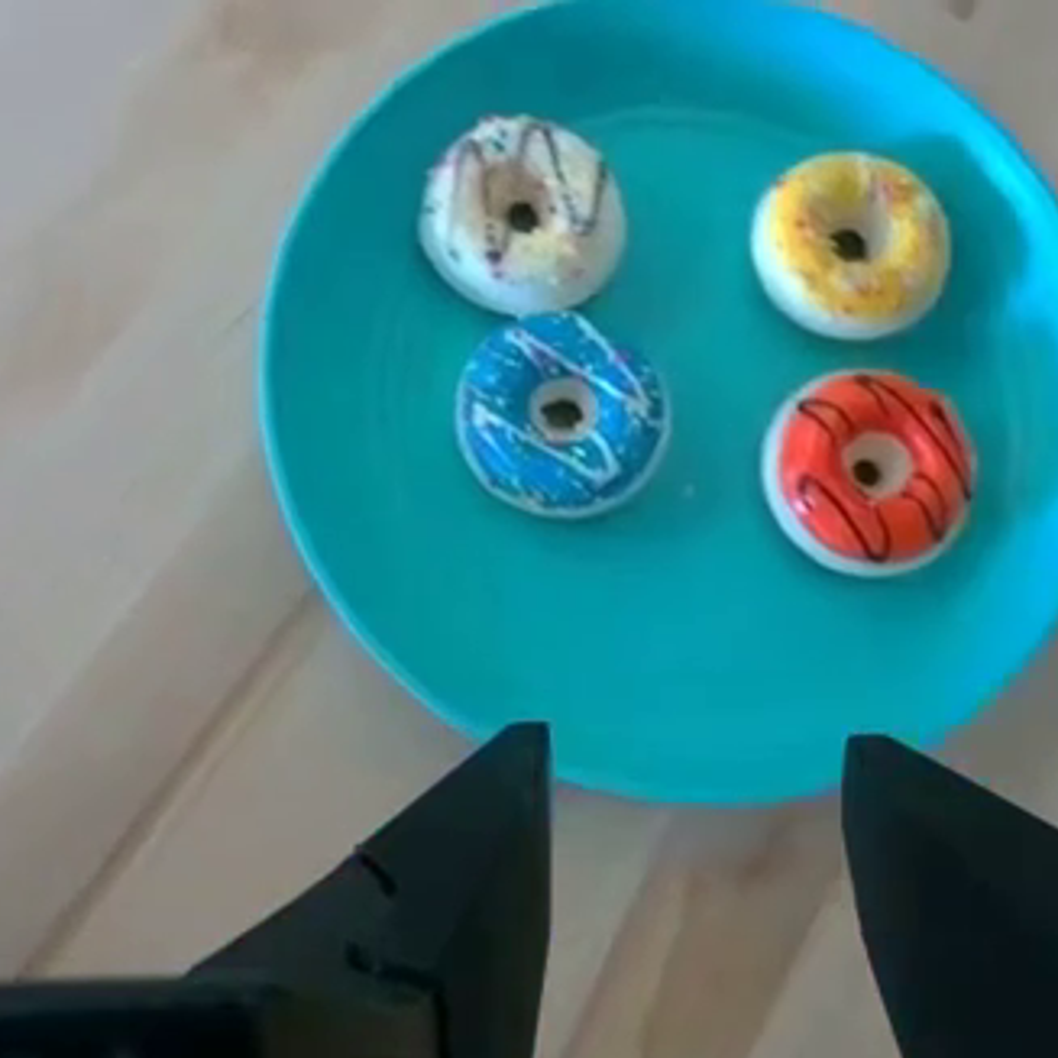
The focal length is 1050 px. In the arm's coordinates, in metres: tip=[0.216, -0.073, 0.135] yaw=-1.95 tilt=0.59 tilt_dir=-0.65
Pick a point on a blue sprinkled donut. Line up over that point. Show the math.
Blue sprinkled donut: pixel (561, 399)
Spot straight below the gripper: (560, 802)
Gap right in the image ≈ -0.002 m
Gap up in the image ≈ 0.093 m
Image right, in the arm's axes = (cos(yaw), sin(yaw)) = (cos(-1.95), sin(-1.95)) = (-0.370, -0.929)
Image up, in the arm's axes = (-sin(yaw), cos(yaw)) = (0.929, -0.370)
Move = gap right · image right + gap up · image up = -0.002 · (-0.370, -0.929) + 0.093 · (0.929, -0.370) = (0.087, -0.033) m
New position = tip + move = (0.216, -0.073) + (0.087, -0.033) = (0.303, -0.106) m
Distance to move = √(0.087² + (-0.033)²) = 0.093 m
Lined up before the move (within 0.02 m)? 0.093 ≥ 0.02, so no
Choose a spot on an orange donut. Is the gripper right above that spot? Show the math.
Orange donut: pixel (871, 448)
Spot straight below the gripper: (560, 802)
Gap right in the image ≈ 0.070 m
Gap up in the image ≈ 0.082 m
Image right, in the arm's axes = (cos(yaw), sin(yaw)) = (cos(-1.95), sin(-1.95)) = (-0.370, -0.929)
Image up, in the arm's axes = (-sin(yaw), cos(yaw)) = (0.929, -0.370)
Move = gap right · image right + gap up · image up = 0.070 · (-0.370, -0.929) + 0.082 · (0.929, -0.370) = (0.050, -0.095) m
New position = tip + move = (0.216, -0.073) + (0.050, -0.095) = (0.266, -0.168) m
Distance to move = √(0.050² + (-0.095)²) = 0.107 m
Lined up (within 0.02 m)? 0.107 ≥ 0.02, so no
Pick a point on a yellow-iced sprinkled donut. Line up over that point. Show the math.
Yellow-iced sprinkled donut: pixel (849, 224)
Spot straight below the gripper: (560, 802)
Gap right in the image ≈ 0.068 m
Gap up in the image ≈ 0.141 m
Image right, in the arm's axes = (cos(yaw), sin(yaw)) = (cos(-1.95), sin(-1.95)) = (-0.370, -0.929)
Image up, in the arm's axes = (-sin(yaw), cos(yaw)) = (0.929, -0.370)
Move = gap right · image right + gap up · image up = 0.068 · (-0.370, -0.929) + 0.141 · (0.929, -0.370) = (0.106, -0.115) m
New position = tip + move = (0.216, -0.073) + (0.106, -0.115) = (0.322, -0.188) m
Distance to move = √(0.106² + (-0.115)²) = 0.156 m
Lined up before the move (within 0.02 m)? 0.156 ≥ 0.02, so no
